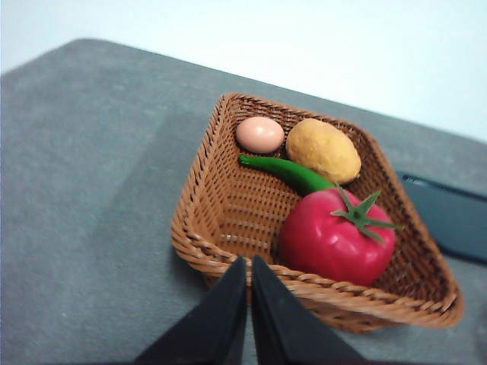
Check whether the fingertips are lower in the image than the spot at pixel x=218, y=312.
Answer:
no
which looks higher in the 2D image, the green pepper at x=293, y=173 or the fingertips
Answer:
the green pepper at x=293, y=173
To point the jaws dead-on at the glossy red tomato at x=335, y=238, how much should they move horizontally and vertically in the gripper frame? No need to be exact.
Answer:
right 0.05 m, down 0.04 m
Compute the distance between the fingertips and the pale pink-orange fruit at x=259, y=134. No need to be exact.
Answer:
0.29 m
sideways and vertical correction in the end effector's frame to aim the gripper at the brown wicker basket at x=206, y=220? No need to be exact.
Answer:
left 0.03 m, down 0.05 m
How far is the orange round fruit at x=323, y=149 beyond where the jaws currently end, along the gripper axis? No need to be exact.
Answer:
0.26 m
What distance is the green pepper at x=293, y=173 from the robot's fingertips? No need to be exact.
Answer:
0.25 m
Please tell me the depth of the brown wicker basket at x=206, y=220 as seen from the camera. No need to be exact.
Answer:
0.26 m
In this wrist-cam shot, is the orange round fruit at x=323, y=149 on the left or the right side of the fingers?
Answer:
right
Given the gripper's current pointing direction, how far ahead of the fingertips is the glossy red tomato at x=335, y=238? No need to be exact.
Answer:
0.09 m
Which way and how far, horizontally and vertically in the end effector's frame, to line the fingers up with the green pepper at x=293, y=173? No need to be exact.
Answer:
right 0.05 m, down 0.05 m
